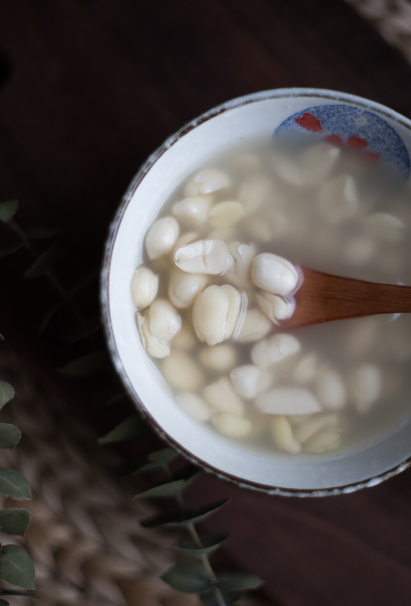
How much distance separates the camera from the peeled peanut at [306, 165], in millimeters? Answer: 231
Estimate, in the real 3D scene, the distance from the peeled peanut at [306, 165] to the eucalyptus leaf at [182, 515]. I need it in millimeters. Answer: 110
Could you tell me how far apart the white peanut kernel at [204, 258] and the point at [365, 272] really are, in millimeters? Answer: 49
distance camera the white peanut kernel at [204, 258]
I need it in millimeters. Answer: 227
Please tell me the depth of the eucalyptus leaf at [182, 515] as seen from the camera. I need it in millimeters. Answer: 225
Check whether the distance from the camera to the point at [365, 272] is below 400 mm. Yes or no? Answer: Yes.
